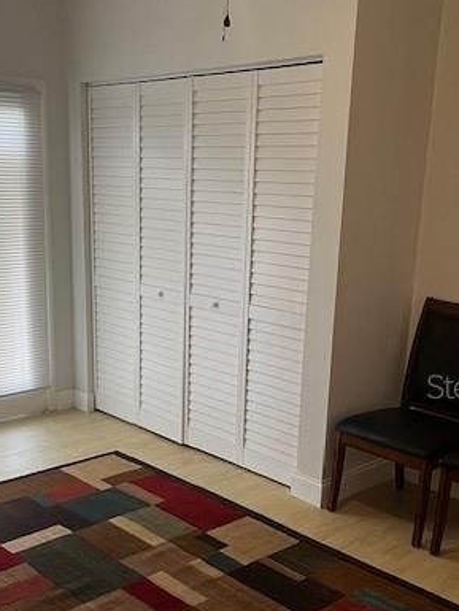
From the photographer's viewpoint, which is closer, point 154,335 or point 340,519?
point 340,519

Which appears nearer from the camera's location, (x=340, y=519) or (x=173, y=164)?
(x=340, y=519)

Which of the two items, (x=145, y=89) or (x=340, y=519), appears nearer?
(x=340, y=519)

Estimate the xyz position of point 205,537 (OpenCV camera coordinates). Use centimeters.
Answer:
(-10, 98, 315)

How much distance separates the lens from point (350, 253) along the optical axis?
3.40 m

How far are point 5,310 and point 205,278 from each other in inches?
52.8

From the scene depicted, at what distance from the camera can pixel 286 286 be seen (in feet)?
11.8

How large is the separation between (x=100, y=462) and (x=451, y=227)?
2.10 m

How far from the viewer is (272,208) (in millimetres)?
3610

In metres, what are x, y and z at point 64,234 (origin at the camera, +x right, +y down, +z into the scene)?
(-1.02, -0.44, 4.73)

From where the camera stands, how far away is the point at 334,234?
335cm

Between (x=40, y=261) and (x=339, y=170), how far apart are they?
213 centimetres

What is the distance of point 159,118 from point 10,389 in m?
1.86

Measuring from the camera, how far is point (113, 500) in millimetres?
3469

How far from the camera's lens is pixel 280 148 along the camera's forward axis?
11.6 feet

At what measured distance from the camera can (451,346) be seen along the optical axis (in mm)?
3546

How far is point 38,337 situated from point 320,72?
7.83ft

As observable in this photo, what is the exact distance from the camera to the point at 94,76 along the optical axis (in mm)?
4414

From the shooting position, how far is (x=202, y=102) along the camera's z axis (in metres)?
3.87

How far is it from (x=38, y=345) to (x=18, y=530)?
1.76 m

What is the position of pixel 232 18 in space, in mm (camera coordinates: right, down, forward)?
(11, -1300, 3638)
